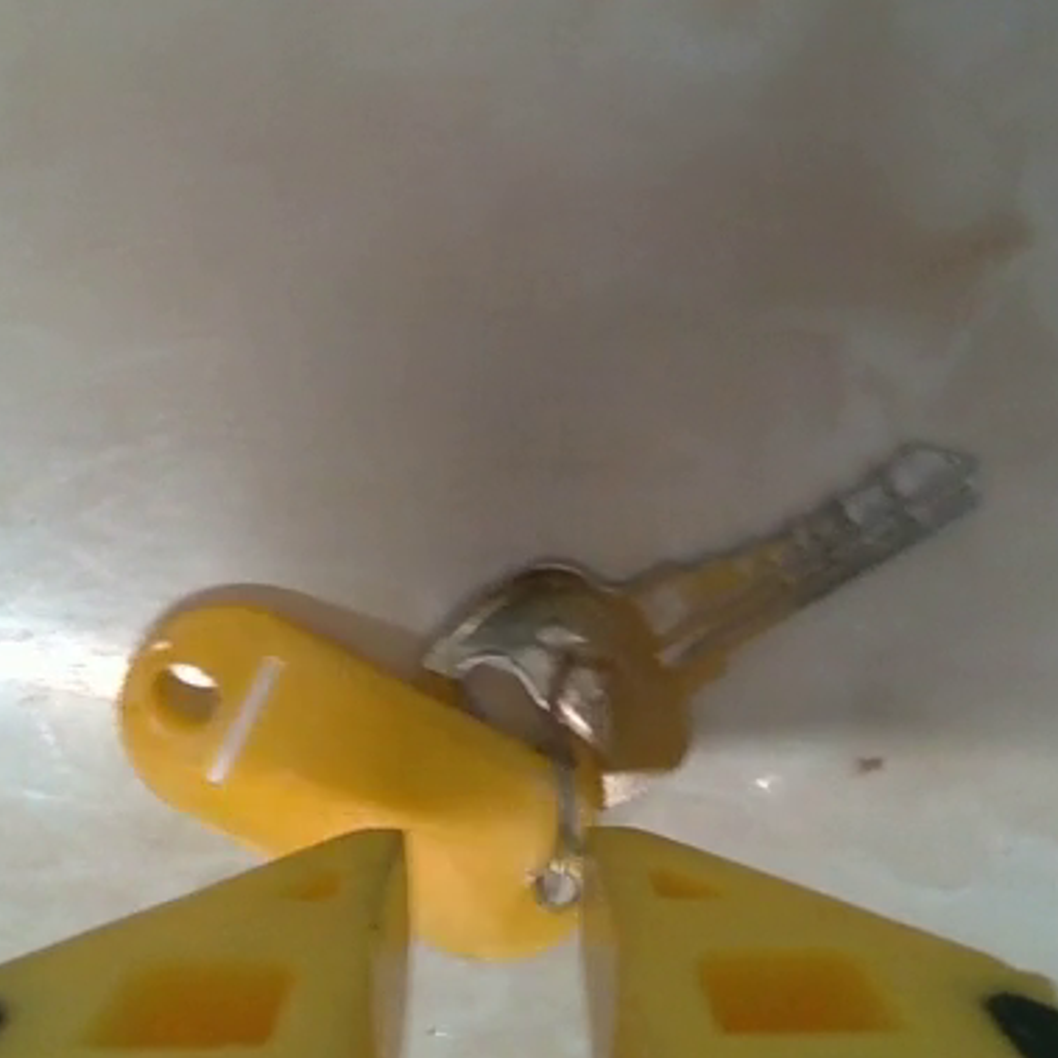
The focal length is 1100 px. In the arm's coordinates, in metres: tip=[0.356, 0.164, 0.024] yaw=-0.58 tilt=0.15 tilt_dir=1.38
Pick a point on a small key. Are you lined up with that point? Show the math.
Small key: at (607, 657)
Where the gripper would land: (504, 816)
Error right in the picture ≈ 0.009 m
Error up in the picture ≈ 0.014 m
Picture right, in the arm's axes = (cos(yaw), sin(yaw)) = (cos(-0.58), sin(-0.58)) = (0.836, -0.548)
Picture up, in the arm's axes = (-sin(yaw), cos(yaw)) = (0.548, 0.836)
Move = error right × picture right + error up × picture up = 0.009 × (0.836, -0.548) + 0.014 × (0.548, 0.836) = (0.015, 0.007) m
New position = tip + move = (0.356, 0.164) + (0.015, 0.007) = (0.371, 0.171) m
Distance to move = √(0.015² + 0.007²) = 0.017 m
Lined up (within 0.02 m)? 0.017 < 0.02, so yes
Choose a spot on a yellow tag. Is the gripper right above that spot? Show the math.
Yellow tag: at (258, 727)
Where the gripper would land: (504, 816)
Error right in the picture ≈ -0.024 m
Error up in the picture ≈ 0.009 m
Picture right, in the arm's axes = (cos(yaw), sin(yaw)) = (cos(-0.58), sin(-0.58)) = (0.836, -0.548)
Picture up, in the arm's axes = (-sin(yaw), cos(yaw)) = (0.548, 0.836)
Move = error right × picture right + error up × picture up = -0.024 × (0.836, -0.548) + 0.009 × (0.548, 0.836) = (-0.015, 0.021) m
New position = tip + move = (0.356, 0.164) + (-0.015, 0.021) = (0.341, 0.185) m
Distance to move = √((-0.015)² + 0.021²) = 0.026 m
Lined up (within 0.02 m)? 0.026 ≥ 0.02, so no
